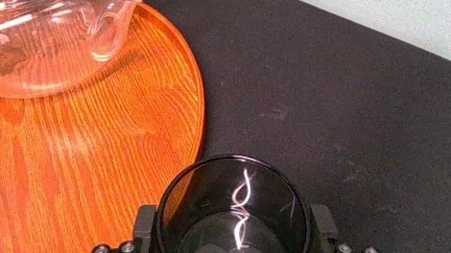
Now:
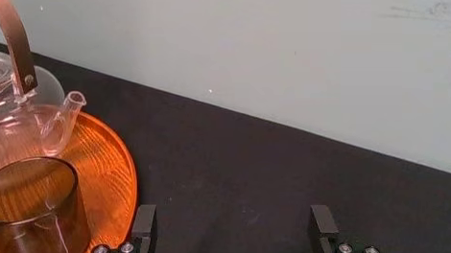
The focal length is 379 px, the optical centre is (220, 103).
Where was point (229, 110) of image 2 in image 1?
[328, 13]
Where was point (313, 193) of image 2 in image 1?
[435, 145]
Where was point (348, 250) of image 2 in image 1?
on the gripper
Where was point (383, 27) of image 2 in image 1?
out of view
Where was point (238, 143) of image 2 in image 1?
[336, 60]
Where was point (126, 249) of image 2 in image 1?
on the gripper
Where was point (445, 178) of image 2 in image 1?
out of view
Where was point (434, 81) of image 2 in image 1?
out of view
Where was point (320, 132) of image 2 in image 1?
out of view
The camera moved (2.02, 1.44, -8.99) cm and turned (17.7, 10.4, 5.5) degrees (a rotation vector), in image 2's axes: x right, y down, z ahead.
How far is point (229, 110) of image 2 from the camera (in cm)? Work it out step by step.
Same point in image 1: (328, 13)
Lens distortion: small
Corrected for the turn = (328, 13) rotated by (-17.7, -10.4, -5.5) degrees = (251, 127)
Shift in x = 251 - 229 = 22 px
Pixels from centre = 251 - 220 = 31 px
Depth = (focal length * move right - pixels from centre * move ahead) / shift = (379 * 2.02 - 31 * (-8.99)) / 22 = (765.58 - (-278.69)) / 22 = 1044.27 / 22 = 47.5 cm
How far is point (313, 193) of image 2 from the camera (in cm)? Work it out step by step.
Same point in image 1: (435, 145)
Lens distortion: small
Corrected for the turn = (435, 145) rotated by (-17.7, -10.4, -5.5) degrees = (372, 244)
Shift in x = 372 - 313 = 59 px
Pixels from centre = 372 - 220 = 152 px
Depth = (focal length * move right - pixels from centre * move ahead) / shift = (379 * 2.02 - 152 * (-8.99)) / 59 = (765.58 - (-1366.48)) / 59 = 2132.06 / 59 = 36.1 cm
